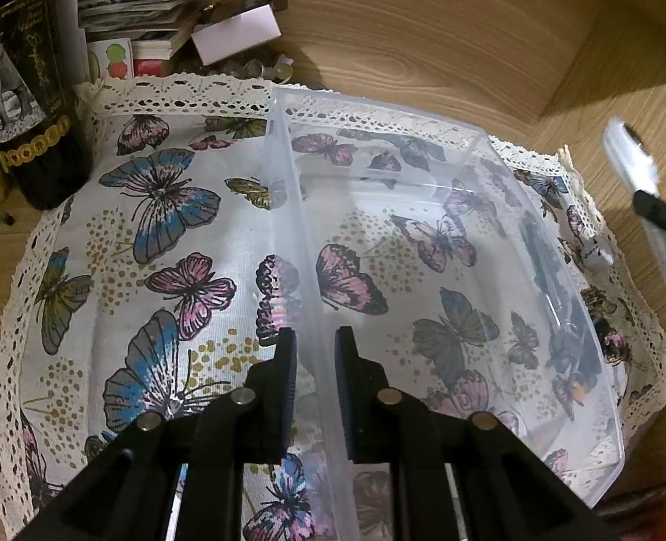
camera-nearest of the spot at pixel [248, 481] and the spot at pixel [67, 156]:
the spot at pixel [248, 481]
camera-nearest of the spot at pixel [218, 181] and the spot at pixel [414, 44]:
the spot at pixel [218, 181]
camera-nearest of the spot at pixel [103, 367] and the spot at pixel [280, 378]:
the spot at pixel [280, 378]
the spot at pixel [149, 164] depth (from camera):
0.183 metres
